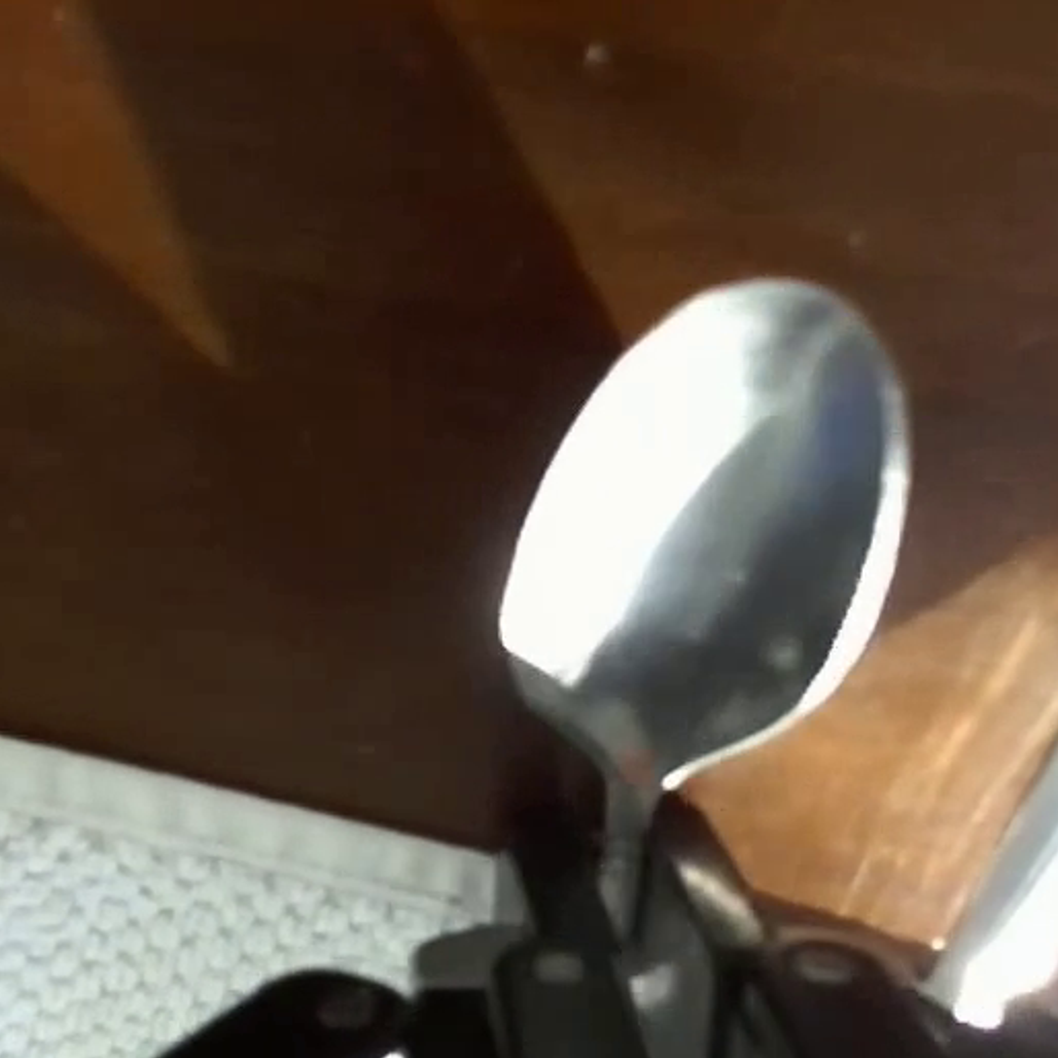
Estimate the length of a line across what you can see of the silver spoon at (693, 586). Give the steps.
Actual size ≈ 3.4 cm
Edges: (549, 467), (825, 696)
Apparent size = sqrt((825 - 549)^2 + (696 - 467)^2) = 359 px
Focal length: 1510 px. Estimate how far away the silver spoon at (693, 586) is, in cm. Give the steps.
Distance = focal length * actual size / apparent size = 1510 * 3.4 / 359 = 14.3 cm
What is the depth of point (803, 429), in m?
0.138
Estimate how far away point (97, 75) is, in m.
0.131
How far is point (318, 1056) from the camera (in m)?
0.113
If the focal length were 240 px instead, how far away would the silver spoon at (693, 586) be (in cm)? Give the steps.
Distance = focal length * actual size / apparent size = 240 * 3.4 / 359 = 2.3 cm
